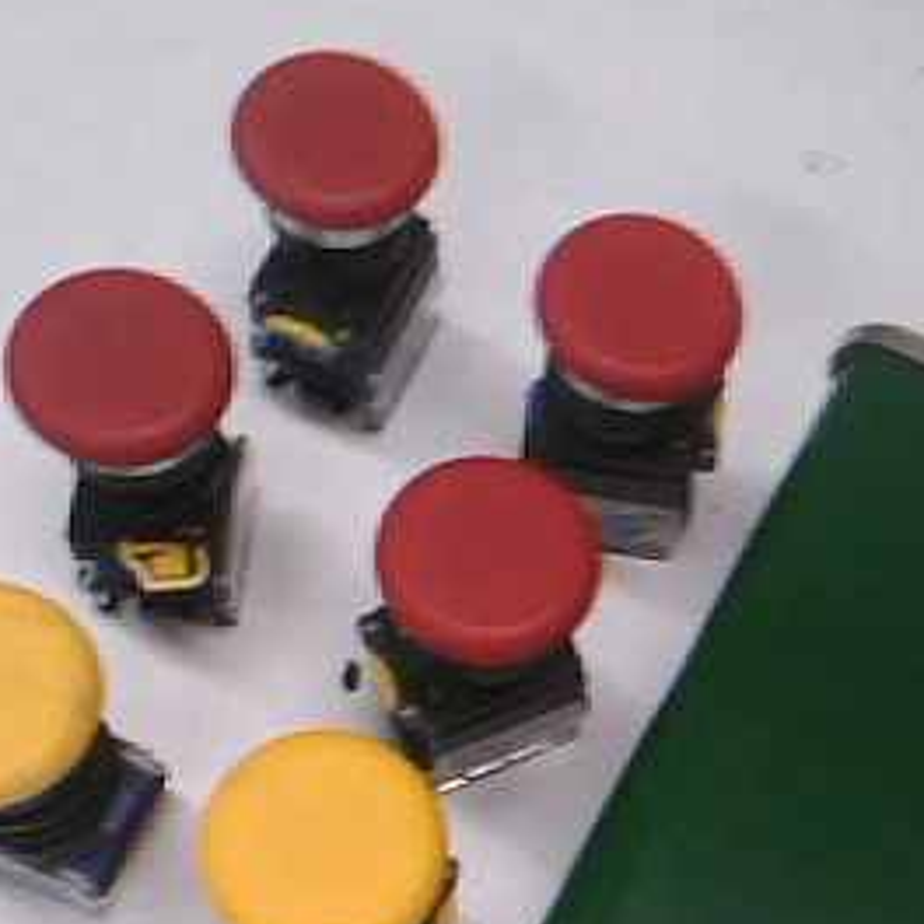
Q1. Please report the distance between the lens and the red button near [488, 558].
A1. 28.4 centimeters.

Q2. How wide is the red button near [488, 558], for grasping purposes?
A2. 3.7 centimeters.

